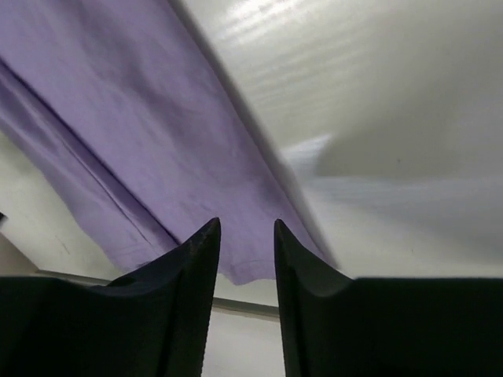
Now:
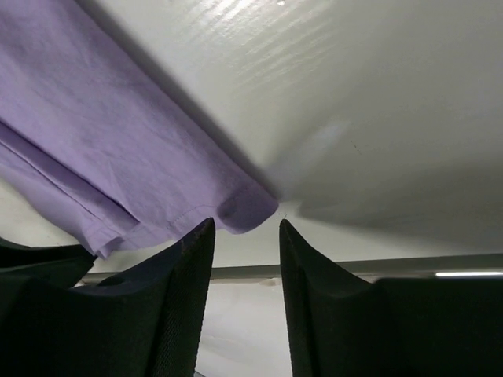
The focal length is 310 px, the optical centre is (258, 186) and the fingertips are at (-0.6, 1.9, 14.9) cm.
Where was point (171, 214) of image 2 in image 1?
[237, 260]
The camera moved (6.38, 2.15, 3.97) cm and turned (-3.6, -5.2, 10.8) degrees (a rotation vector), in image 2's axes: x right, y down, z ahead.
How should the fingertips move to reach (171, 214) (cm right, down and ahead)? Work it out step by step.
Same point in image 1: (237, 260)
Lens distortion: small
Without the rotation = (237, 260) rotated by (3.6, 5.2, -10.8) degrees = (277, 240)
Shift in x = 277 − 171 = 106 px
Pixels from centre = 277 − 258 = 19 px
Depth = (focal length × move right − pixels from centre × move ahead) ÷ shift = (310 × 6.38 − 19 × 3.97) ÷ 106 = (1977.8 − 75.43) ÷ 106 = 1902.37 ÷ 106 = 17.9 cm
Right of the camera = (x − centre x) × depth ÷ focal length = (171 − 258) × 17.9 ÷ 310 = -5.0 cm
Down from the camera = (y − centre y) × depth ÷ focal length = (214 − 186) × 17.9 ÷ 310 = 1.6 cm
Offset = (right, down, depth) − fingertips = (-5.0, 1.6, 17.9) − (-0.6, 1.9, 14.9) = (-4.4, -0.3, 3.0) cm
If I closed now, would that point be between the fingertips? no
